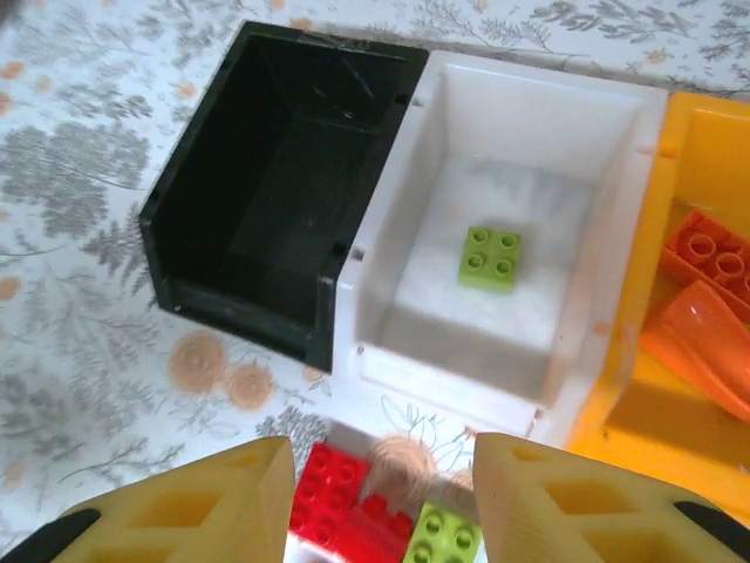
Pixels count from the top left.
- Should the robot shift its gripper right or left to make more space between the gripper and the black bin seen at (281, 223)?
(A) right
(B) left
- A
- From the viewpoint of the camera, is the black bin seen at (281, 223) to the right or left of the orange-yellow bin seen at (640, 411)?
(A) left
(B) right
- A
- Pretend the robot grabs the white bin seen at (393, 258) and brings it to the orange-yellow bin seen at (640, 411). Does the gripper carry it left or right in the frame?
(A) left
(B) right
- B
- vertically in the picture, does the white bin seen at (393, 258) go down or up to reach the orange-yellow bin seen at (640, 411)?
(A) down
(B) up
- A
